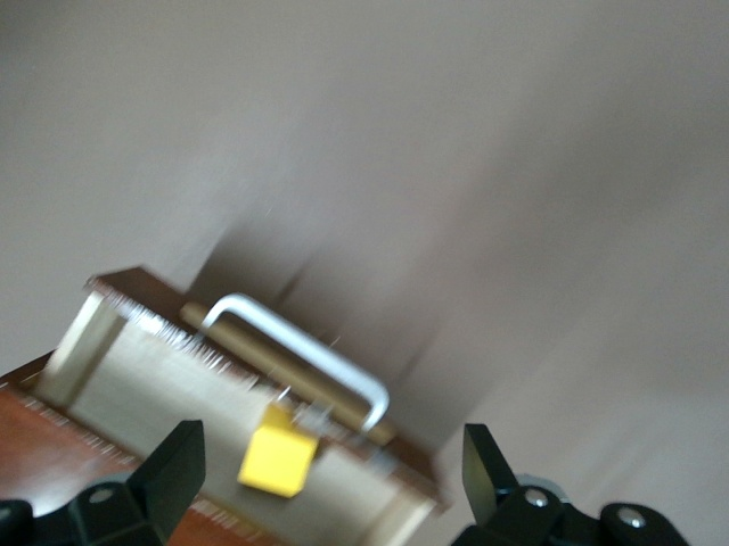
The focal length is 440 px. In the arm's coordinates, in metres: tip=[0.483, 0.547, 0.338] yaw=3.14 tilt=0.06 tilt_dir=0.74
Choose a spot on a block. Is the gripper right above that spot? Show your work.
Block: at (277, 453)
Spot straight below the gripper: (369, 279)
Gap right in the picture ≈ -0.072 m
Gap up in the picture ≈ -0.117 m
Picture right, in the arm's axes = (cos(yaw), sin(yaw)) = (cos(3.14), sin(3.14)) = (-1.000, 0.002)
Picture up, in the arm's axes = (-sin(yaw), cos(yaw)) = (-0.002, -1.000)
Move = gap right * picture right + gap up * picture up = -0.072 * (-1.000, 0.002) + (-0.117) * (-0.002, -1.000) = (0.072, 0.117) m
Goal = tip + move = (0.483, 0.547) + (0.072, 0.117) = (0.555, 0.664) m
Distance to move = sqrt(0.072^2 + 0.117^2) = 0.137 m
Lined up (within 0.02 m)? 0.137 >= 0.02, so no
